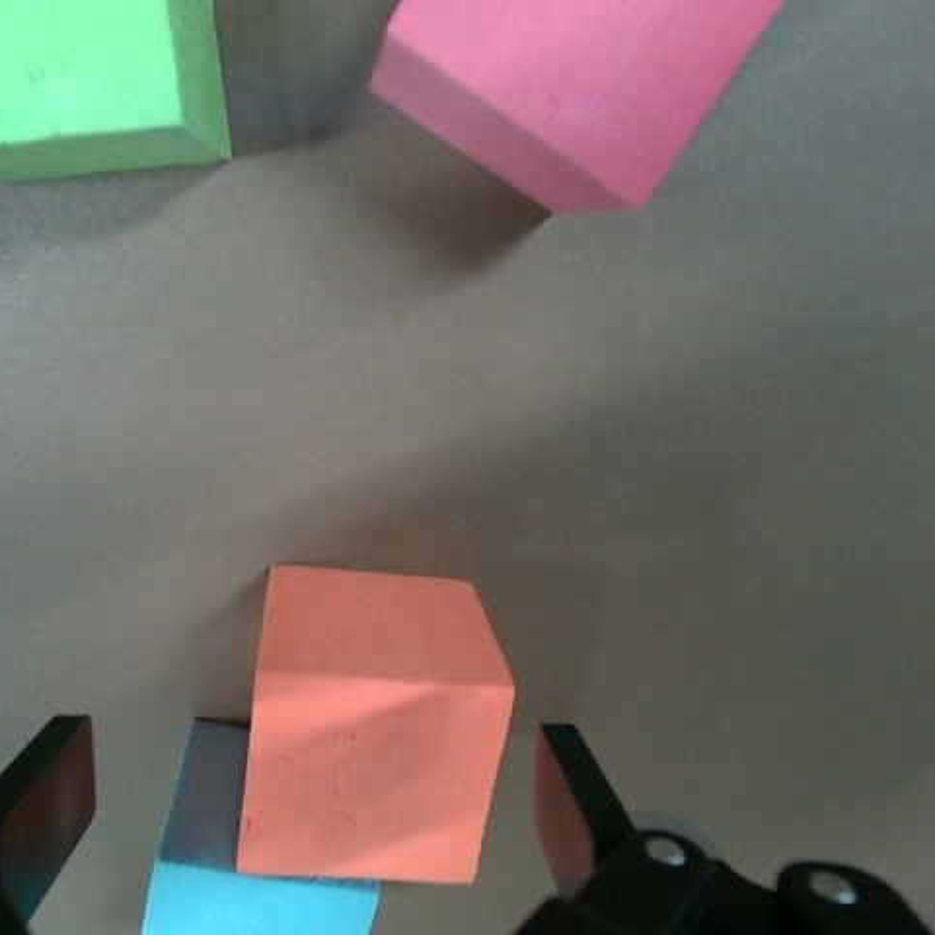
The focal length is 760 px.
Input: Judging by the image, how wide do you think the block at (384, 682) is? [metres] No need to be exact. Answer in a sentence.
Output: The real-world width of the block at (384, 682) is close to 0.06 meters.
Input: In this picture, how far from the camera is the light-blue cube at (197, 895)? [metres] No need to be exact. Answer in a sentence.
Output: From the viewpoint of this photo, the light-blue cube at (197, 895) is 0.19 meters away.
